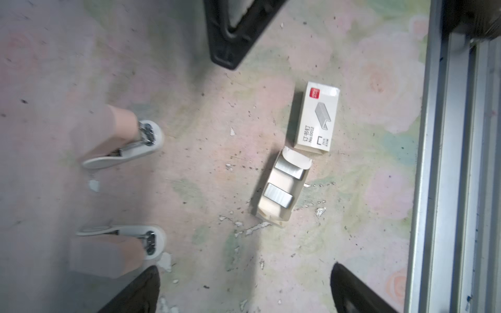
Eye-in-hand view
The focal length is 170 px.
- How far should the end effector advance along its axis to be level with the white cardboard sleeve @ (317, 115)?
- Around 9.6 centimetres.
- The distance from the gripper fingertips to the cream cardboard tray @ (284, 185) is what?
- Around 8.9 centimetres.
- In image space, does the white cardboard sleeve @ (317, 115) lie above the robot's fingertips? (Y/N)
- Y.
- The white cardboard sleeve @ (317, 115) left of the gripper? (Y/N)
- N.
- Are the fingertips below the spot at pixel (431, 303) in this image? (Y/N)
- N.
